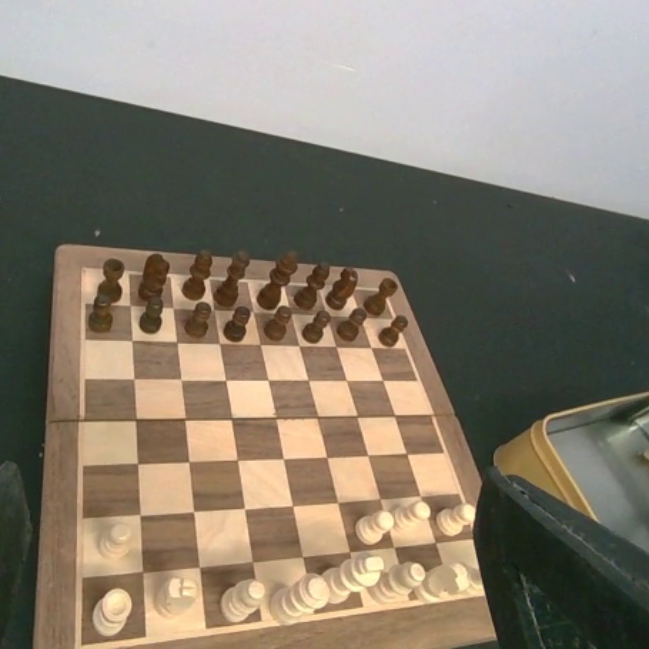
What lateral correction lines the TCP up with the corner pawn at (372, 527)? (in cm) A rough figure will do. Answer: Right by 7 cm
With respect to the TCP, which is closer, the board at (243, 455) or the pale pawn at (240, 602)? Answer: The pale pawn
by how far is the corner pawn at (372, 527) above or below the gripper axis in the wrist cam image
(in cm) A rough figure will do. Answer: Down by 18 cm
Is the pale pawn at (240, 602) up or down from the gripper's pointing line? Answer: Down
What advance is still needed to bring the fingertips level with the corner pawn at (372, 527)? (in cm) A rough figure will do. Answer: 17 cm
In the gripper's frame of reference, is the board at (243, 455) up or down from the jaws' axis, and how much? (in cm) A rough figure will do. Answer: Down by 16 cm
